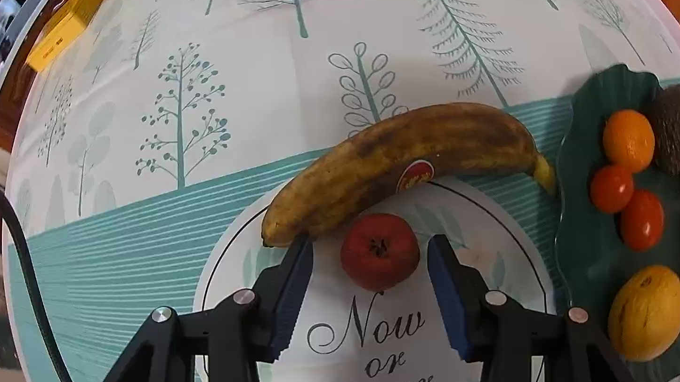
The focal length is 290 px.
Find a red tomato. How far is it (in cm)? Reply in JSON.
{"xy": [610, 191], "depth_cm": 11.7}
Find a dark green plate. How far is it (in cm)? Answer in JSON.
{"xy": [595, 261], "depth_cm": 11.9}
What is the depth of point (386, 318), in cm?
12.9
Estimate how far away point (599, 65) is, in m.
0.176
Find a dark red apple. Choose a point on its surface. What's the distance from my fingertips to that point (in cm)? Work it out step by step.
Where the fingertips would meet: pixel (366, 244), depth ≈ 13.1 cm
Dark red apple: pixel (380, 254), depth ≈ 11.4 cm
Forward = object depth − fingertip depth = 11.4 − 13.1 = -1.7 cm
Right of the fingertips ≈ 0.6 cm
Down from the fingertips ≈ 0.0 cm
Straight-line distance = √(forward² + right² + down²) = √((-1.7)² + 0.6² + 0.0²) = 1.8 cm
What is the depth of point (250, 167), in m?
0.157
